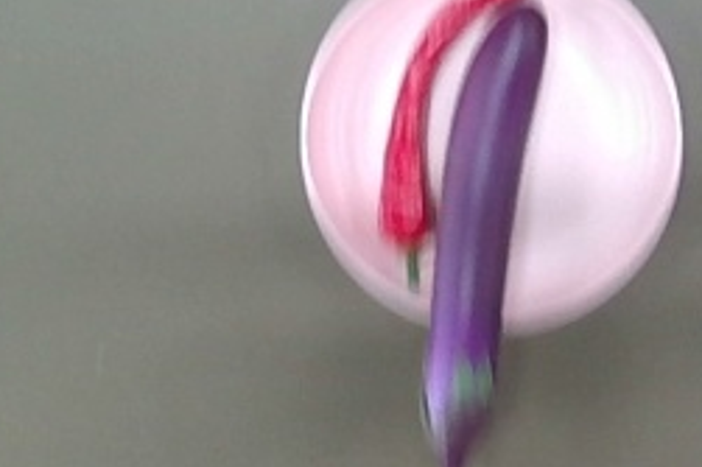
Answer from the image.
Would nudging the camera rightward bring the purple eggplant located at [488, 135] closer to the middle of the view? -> Yes.
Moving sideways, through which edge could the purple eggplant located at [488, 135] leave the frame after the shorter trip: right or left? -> Right.
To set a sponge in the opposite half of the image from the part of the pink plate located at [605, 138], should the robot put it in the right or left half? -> Left.
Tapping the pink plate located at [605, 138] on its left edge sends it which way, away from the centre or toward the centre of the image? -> Away from the centre.
